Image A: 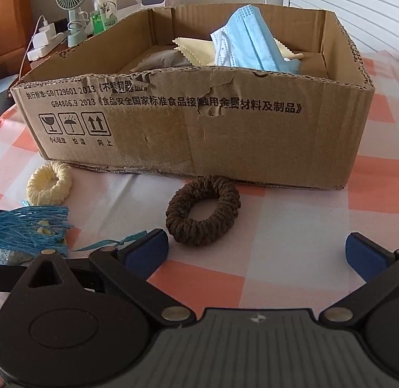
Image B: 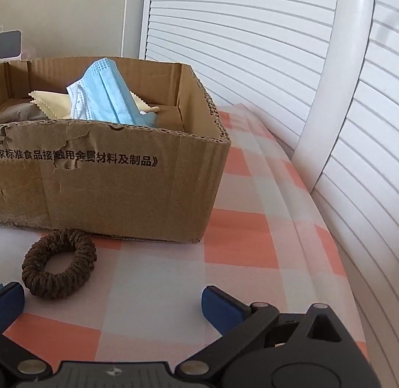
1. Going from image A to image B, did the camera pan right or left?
right
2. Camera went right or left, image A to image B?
right
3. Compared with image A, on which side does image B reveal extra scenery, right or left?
right
